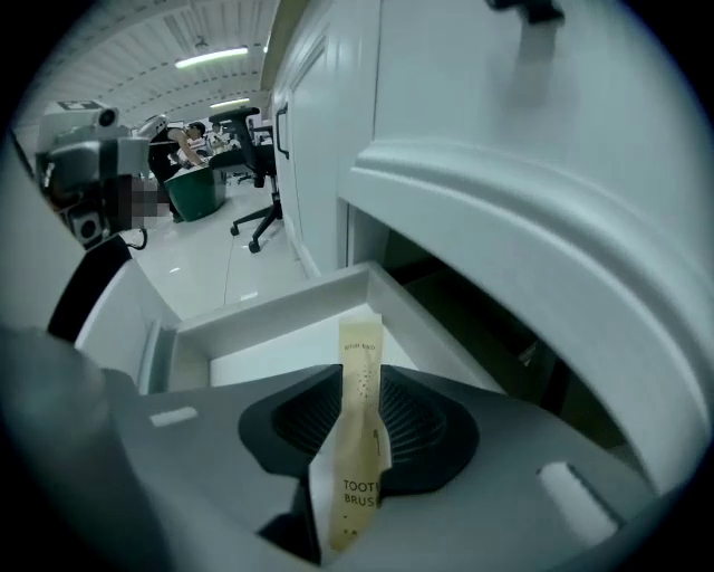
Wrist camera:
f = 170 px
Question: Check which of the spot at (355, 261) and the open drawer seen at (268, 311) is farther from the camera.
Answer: the spot at (355, 261)

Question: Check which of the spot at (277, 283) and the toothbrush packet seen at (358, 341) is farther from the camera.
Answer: the spot at (277, 283)

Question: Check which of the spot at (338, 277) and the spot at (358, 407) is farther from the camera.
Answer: the spot at (338, 277)

